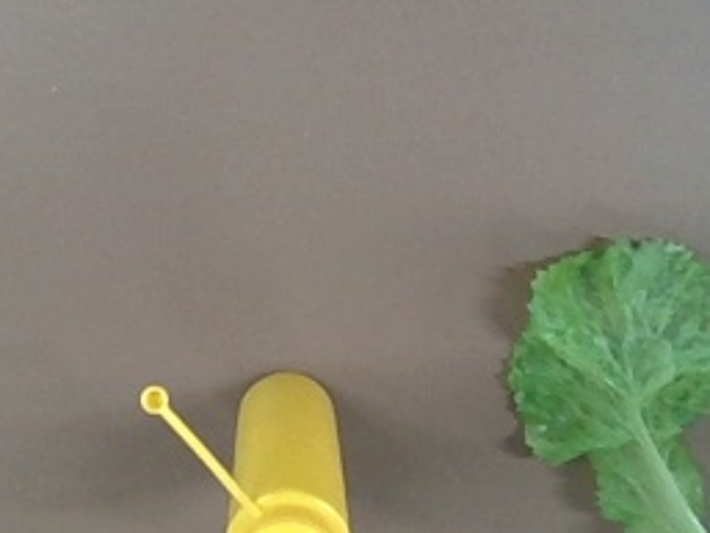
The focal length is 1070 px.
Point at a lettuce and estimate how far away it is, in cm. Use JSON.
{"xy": [628, 349], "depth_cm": 51.3}
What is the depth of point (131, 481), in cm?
54.1
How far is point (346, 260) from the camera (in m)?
0.52
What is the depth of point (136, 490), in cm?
54.2
